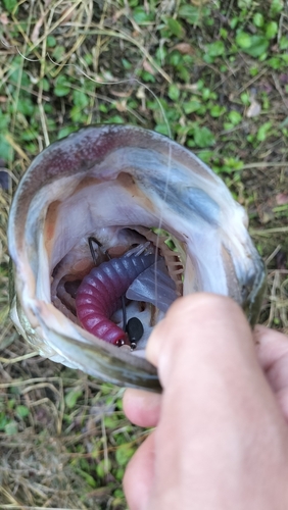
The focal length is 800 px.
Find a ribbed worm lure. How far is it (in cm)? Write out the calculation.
Position in the image: (108, 294)
Endpoints: (90, 332), (133, 250)
Size in the image = sqrt((133 - 90)^2 + (332 - 250)^2) = 93 px
Real size: about 4.3 cm
Depth = focal length * real size / size in the image = 800 * 4.3 / 93 = 37.0 cm
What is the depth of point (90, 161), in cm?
31.8
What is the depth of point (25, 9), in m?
0.540
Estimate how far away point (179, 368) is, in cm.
25.0
